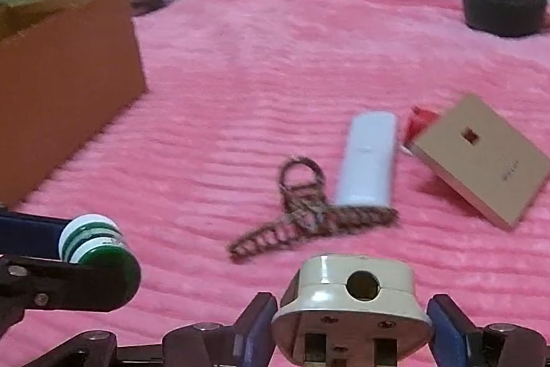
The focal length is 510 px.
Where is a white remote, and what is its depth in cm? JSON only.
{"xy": [369, 158], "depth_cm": 36.8}
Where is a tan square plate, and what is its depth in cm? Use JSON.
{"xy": [482, 168], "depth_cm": 34.1}
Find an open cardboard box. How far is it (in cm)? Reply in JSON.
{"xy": [6, 97], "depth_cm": 33.0}
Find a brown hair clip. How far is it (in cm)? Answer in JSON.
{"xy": [308, 221], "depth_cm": 32.4}
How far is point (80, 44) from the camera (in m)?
0.411
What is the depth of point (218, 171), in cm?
38.9
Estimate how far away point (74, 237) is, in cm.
18.3
